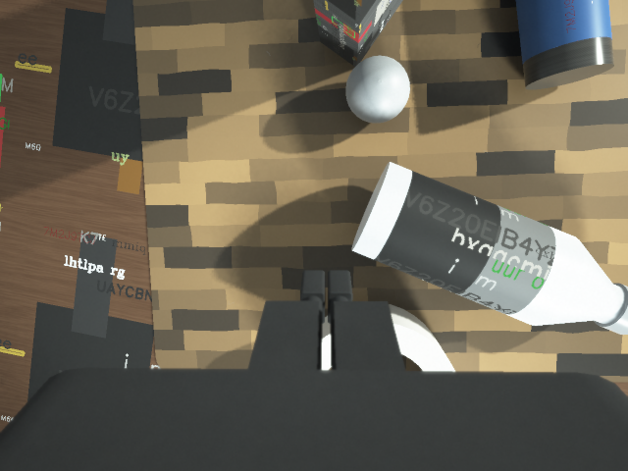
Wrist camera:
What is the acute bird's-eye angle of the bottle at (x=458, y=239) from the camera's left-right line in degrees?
22°
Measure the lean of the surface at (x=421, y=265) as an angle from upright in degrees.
47°
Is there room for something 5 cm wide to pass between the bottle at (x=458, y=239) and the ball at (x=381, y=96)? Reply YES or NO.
NO
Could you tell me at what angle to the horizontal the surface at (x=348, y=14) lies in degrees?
90°
